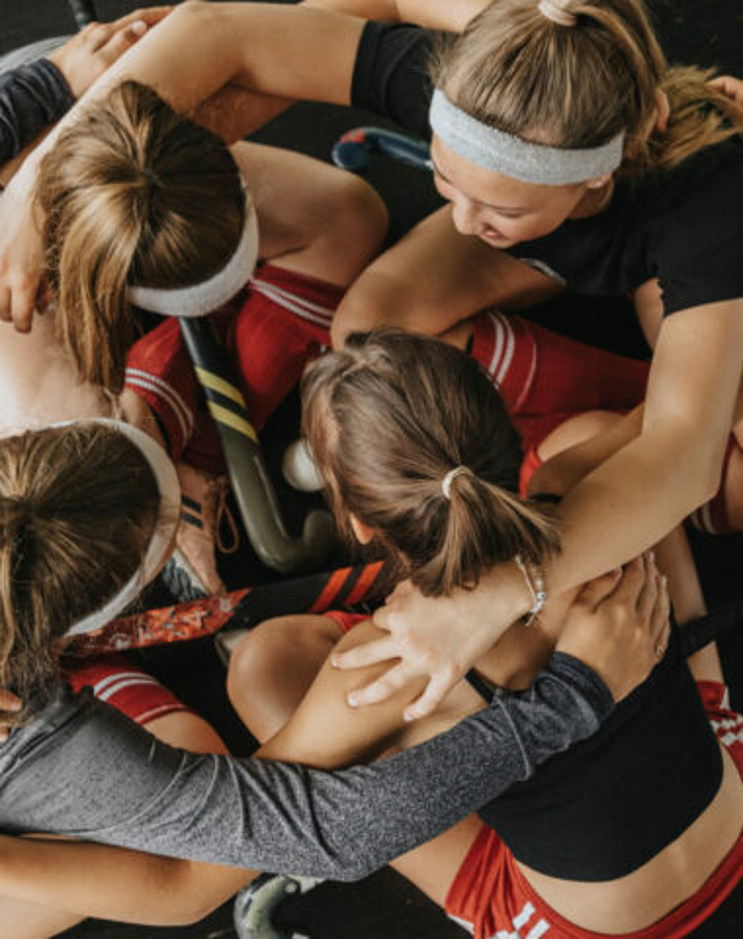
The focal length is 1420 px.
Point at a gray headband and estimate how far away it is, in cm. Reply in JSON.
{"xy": [519, 149], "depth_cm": 119.2}
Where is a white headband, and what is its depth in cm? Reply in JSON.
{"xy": [161, 523], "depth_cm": 119.8}
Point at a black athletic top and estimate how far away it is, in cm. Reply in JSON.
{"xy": [616, 785], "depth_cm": 117.8}
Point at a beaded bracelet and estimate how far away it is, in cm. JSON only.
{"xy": [532, 587], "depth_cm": 113.6}
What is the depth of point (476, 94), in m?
1.20
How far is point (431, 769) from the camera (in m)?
1.13
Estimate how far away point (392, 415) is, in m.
1.07
